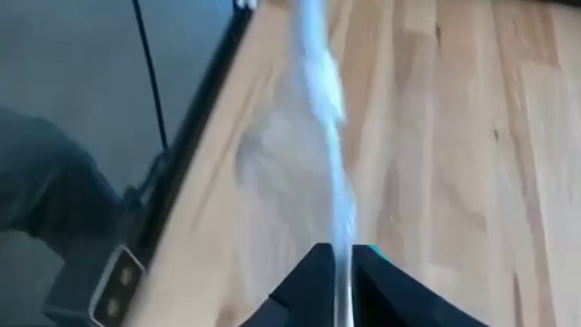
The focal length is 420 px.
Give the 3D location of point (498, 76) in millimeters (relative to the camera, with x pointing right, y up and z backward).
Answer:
(204, 85, -410)

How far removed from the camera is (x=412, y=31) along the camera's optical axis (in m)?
0.443

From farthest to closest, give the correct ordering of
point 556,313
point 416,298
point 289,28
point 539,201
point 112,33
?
point 112,33, point 289,28, point 539,201, point 556,313, point 416,298

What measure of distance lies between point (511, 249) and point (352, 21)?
275mm

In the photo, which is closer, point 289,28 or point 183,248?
point 183,248

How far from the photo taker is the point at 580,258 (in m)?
0.299

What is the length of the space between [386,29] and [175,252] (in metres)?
0.310

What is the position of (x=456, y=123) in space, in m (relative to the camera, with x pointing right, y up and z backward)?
(0.148, 0.036, -0.372)

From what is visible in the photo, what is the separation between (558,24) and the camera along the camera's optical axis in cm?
46.6

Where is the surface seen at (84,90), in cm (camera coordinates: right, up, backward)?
(-65.7, 23.0, -137.3)

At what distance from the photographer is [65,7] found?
63.59 inches

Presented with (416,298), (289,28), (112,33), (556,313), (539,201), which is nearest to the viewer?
(416,298)

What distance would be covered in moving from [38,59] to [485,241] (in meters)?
1.563

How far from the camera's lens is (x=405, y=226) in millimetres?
309

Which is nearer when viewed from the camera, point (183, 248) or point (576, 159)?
point (183, 248)

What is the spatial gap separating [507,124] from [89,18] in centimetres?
159.9

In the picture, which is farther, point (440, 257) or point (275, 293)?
point (440, 257)

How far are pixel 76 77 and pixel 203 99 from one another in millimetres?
1229

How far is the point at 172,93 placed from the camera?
37.6cm

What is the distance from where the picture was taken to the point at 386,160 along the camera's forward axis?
343mm

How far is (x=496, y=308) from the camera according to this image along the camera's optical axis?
0.275 m

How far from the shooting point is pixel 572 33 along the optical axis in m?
0.458

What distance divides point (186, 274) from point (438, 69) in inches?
11.84
